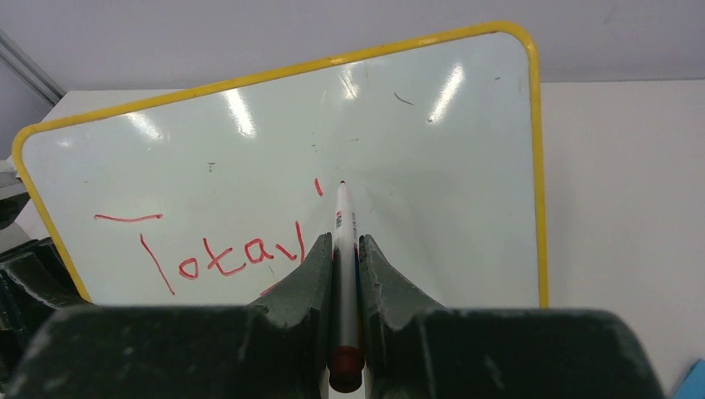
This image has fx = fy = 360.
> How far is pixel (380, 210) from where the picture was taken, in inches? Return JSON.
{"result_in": 9.4}
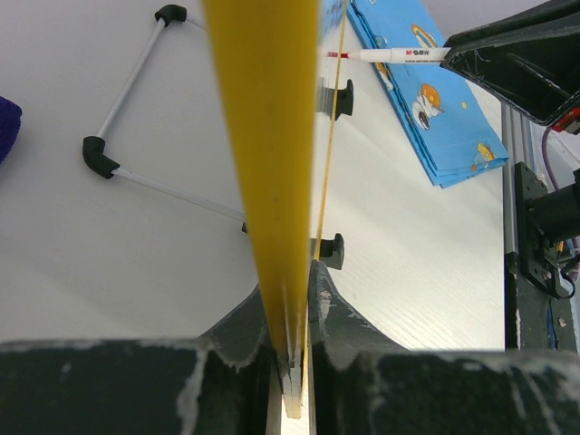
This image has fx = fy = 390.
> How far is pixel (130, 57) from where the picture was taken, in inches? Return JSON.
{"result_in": 10.4}
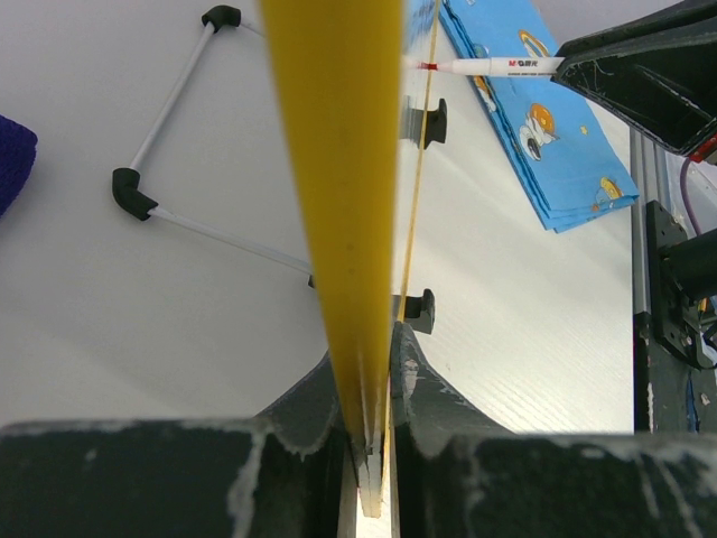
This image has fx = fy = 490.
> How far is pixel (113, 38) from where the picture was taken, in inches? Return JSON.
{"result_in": 10.0}
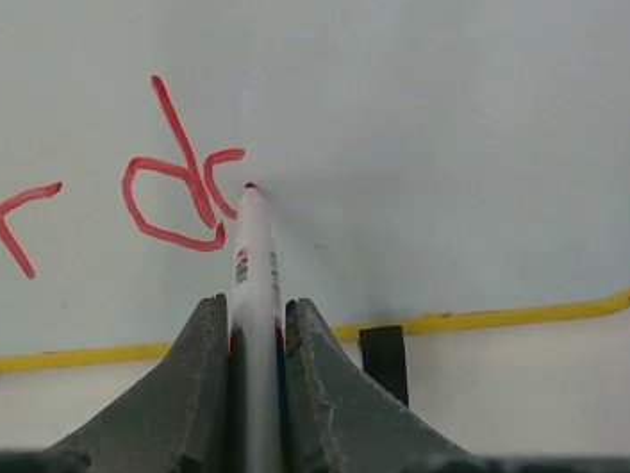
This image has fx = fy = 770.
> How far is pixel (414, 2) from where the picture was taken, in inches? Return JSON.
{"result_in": 7.9}
